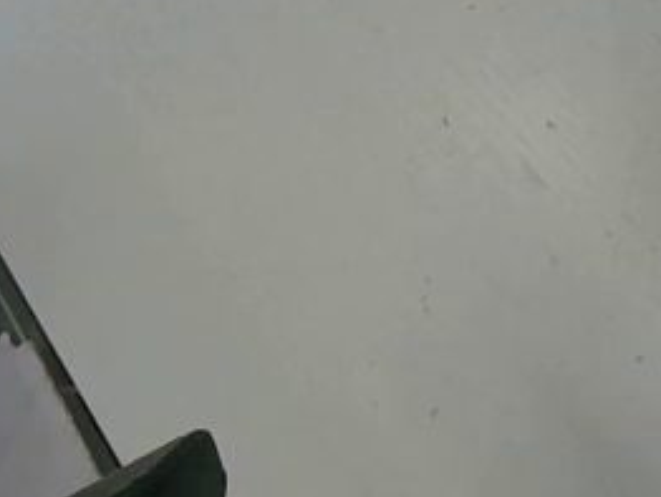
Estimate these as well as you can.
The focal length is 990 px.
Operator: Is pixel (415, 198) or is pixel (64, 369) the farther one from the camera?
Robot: pixel (64, 369)
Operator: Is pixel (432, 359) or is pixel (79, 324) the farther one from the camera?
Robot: pixel (79, 324)
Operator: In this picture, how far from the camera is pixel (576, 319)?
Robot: 10.6 in
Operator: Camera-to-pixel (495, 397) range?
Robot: 11.3 in
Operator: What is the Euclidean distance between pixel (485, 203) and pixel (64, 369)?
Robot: 9.0 in
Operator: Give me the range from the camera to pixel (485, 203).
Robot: 11.6 in
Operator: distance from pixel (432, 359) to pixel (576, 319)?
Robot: 2.1 in
